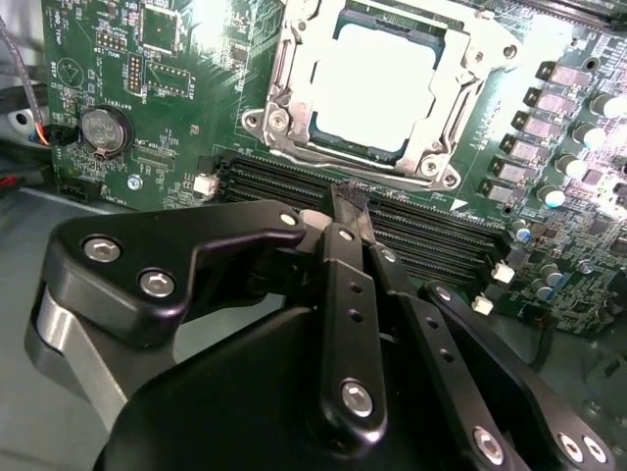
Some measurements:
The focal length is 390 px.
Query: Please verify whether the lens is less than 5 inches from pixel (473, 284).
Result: No
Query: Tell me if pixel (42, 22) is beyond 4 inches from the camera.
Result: Yes
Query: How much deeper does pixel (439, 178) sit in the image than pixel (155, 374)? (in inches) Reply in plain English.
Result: Close to 4.2 inches.
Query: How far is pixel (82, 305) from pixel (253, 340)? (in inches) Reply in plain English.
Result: The distance is about 1.2 inches.
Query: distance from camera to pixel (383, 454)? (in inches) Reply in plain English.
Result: Approximately 2.5 inches.
